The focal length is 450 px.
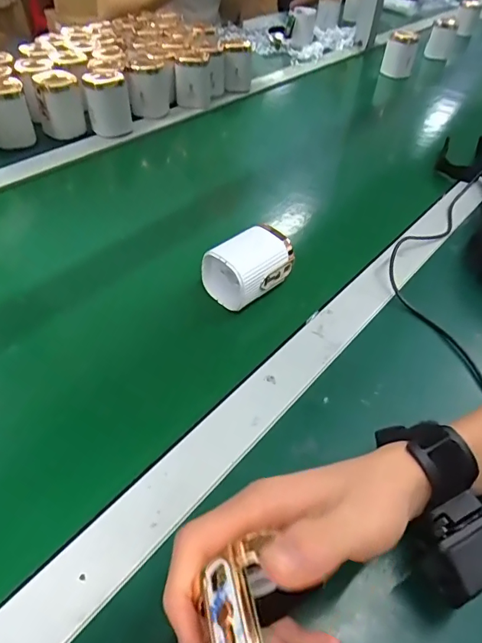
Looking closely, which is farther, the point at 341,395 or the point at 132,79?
the point at 132,79

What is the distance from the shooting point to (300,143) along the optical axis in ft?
2.529

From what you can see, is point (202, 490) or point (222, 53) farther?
point (222, 53)

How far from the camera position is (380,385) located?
37.1 cm

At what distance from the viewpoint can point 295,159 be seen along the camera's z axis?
2.614 feet

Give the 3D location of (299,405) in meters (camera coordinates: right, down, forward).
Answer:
(0.046, 0.066, 0.356)

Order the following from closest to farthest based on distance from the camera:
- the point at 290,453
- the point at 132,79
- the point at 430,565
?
the point at 430,565, the point at 290,453, the point at 132,79

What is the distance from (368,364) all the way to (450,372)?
6.9 cm

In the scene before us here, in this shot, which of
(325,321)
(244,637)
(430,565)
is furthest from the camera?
(325,321)

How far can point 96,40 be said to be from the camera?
752mm

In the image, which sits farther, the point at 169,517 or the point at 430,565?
the point at 169,517

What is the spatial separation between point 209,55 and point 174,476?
66.5 centimetres

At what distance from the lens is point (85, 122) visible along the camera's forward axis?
0.645 meters

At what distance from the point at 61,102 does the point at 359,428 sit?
1.877 ft

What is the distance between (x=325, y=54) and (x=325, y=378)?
881 mm

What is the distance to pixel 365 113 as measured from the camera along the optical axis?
0.867m

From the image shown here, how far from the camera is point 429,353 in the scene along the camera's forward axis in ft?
1.305

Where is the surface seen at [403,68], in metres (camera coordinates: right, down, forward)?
(0.367, -0.570, 1.022)

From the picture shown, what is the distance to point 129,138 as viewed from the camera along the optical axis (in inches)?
25.41

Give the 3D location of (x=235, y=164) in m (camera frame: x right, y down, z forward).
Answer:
(-0.010, -0.286, 0.823)

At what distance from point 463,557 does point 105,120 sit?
65.7 cm

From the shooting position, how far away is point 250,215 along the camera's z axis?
870 mm

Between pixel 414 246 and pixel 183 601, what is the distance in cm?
42.8
